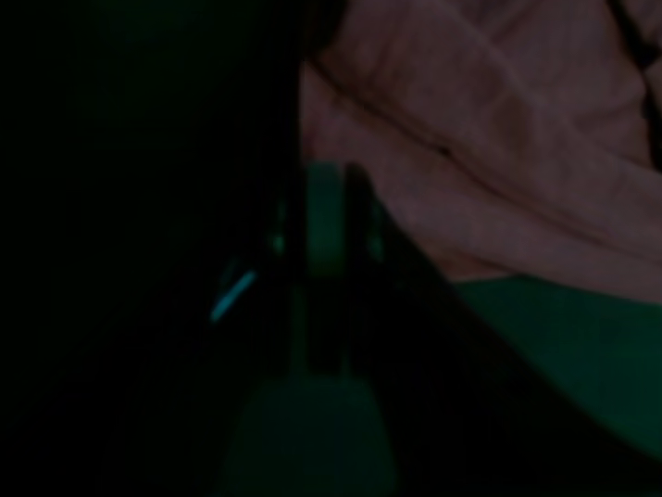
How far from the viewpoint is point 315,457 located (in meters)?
0.17

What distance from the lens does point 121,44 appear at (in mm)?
104

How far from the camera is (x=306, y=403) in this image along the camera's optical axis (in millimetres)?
159

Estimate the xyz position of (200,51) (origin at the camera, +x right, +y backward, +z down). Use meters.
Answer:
(-0.030, -0.113, -0.046)

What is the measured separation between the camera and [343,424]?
169 mm

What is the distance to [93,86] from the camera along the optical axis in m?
0.10

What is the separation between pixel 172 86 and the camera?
11.2 cm

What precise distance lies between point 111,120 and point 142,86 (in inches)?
0.39

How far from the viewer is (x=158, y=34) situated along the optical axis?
0.11 meters

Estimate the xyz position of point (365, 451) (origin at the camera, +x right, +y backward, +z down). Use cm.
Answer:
(1.2, -17.8, 6.9)

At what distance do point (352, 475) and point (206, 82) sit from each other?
13.7 cm

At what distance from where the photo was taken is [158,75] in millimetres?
110

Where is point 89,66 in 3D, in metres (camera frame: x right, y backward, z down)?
(-0.051, -0.102, -0.038)

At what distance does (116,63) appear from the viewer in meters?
0.10
